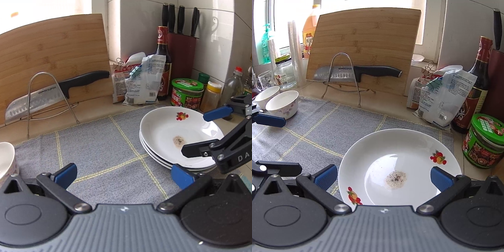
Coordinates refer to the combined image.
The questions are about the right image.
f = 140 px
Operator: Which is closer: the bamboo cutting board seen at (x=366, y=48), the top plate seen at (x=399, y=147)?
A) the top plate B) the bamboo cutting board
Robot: A
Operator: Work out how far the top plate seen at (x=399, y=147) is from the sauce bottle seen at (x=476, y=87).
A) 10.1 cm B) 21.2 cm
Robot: B
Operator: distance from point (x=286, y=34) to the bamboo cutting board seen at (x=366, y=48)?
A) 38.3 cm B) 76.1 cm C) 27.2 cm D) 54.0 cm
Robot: B
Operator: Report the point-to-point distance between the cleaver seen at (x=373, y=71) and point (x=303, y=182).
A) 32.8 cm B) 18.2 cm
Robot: A
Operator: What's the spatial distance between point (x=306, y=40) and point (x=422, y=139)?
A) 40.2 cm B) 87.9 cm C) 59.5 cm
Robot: C
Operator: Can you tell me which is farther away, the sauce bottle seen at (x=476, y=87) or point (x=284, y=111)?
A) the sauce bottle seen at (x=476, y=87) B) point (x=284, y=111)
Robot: B
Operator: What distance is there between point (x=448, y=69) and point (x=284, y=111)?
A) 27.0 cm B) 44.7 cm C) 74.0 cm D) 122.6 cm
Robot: B
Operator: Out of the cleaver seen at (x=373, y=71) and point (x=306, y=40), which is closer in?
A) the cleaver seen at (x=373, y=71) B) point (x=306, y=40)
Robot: A
